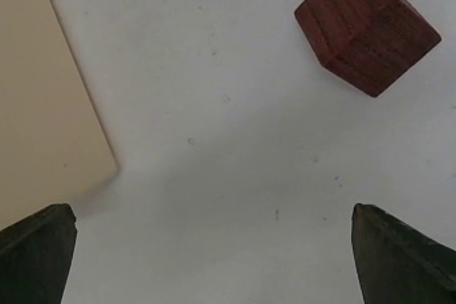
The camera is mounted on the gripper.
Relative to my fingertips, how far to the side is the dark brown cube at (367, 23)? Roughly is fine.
Right: 5 cm
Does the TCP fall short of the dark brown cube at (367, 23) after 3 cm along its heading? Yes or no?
Yes
